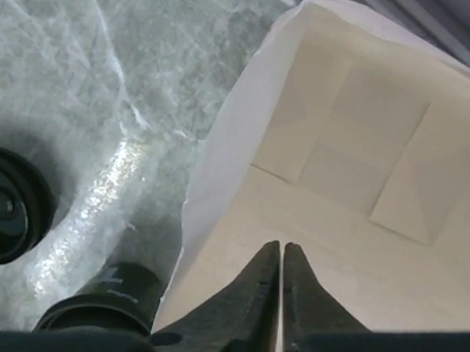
[INFO] forward reach from the fingertips to the takeout coffee at 113,293: 7.5 cm.
[INFO] side shift to align with the takeout coffee at 113,293: Left by 12.4 cm.
